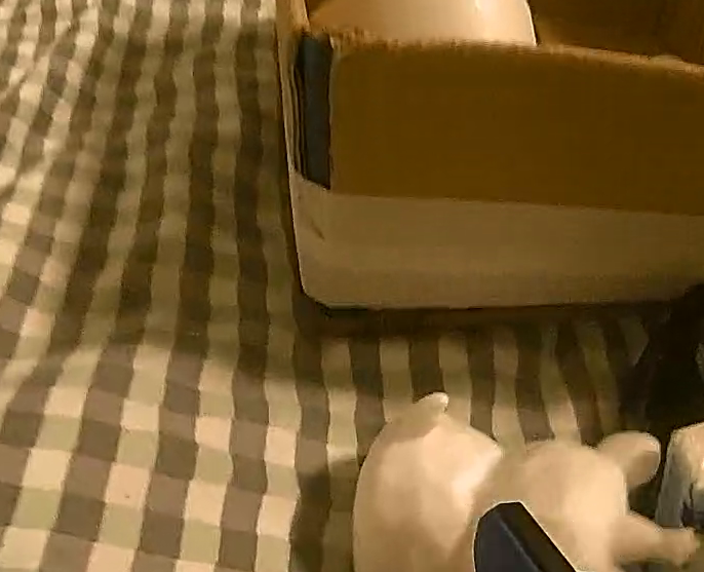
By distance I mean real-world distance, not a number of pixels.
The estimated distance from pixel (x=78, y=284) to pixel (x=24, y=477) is 8.0 cm.
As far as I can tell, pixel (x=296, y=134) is 13.9 cm from the camera.
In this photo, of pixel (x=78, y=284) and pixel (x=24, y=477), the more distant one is pixel (x=78, y=284).
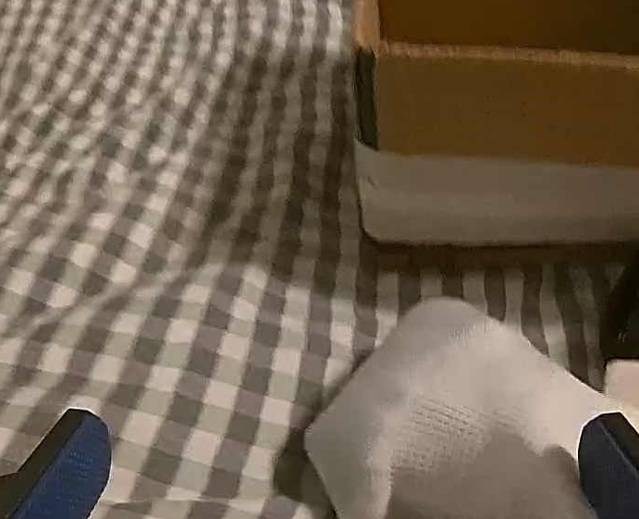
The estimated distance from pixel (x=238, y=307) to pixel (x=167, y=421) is 5.7 cm.
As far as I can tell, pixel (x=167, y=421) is 16.2 cm from the camera.
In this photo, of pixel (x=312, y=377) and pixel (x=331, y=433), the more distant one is pixel (x=312, y=377).
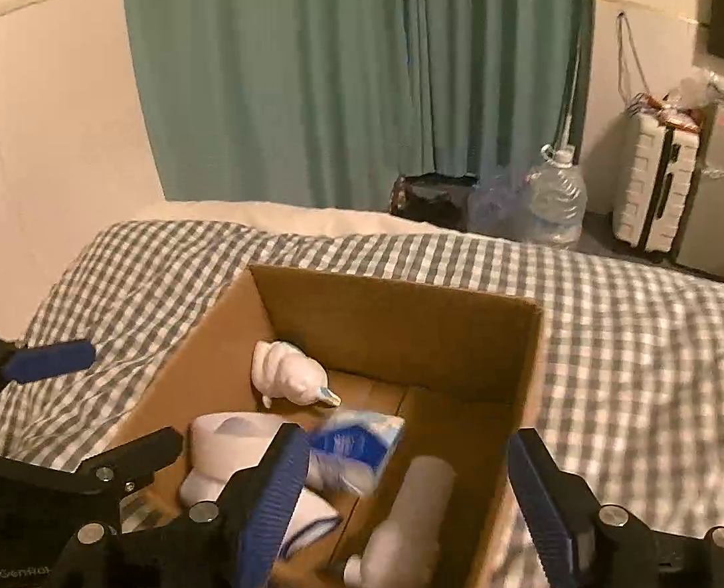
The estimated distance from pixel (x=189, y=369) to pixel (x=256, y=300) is 8.4 cm.
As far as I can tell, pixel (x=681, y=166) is 121.6 cm from the camera.
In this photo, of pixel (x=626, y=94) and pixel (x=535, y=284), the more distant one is pixel (x=626, y=94).
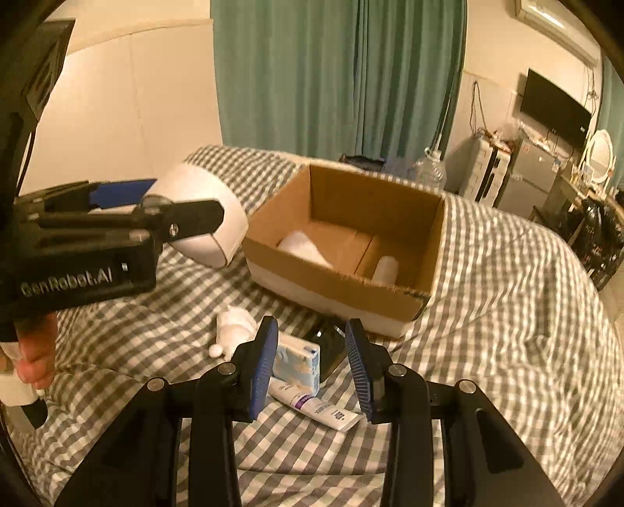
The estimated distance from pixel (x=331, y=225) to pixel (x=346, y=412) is 31.3 cm.
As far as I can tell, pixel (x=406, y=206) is 34.2 cm from the camera.
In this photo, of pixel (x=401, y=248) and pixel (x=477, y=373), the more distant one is pixel (x=401, y=248).
